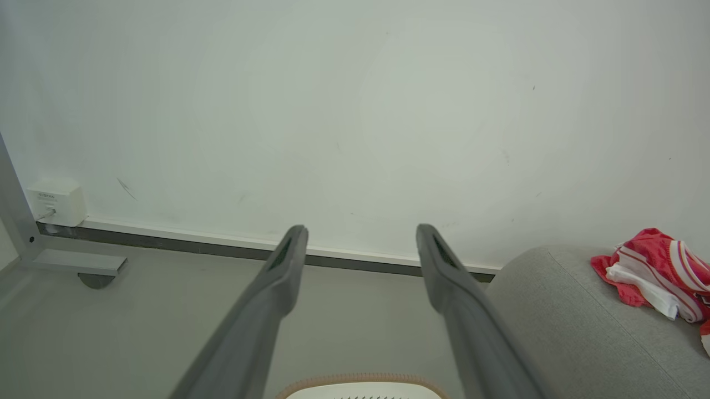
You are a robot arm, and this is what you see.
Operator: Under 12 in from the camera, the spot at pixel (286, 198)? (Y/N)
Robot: N.
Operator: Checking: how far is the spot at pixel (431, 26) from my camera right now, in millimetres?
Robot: Roughly 512 mm.
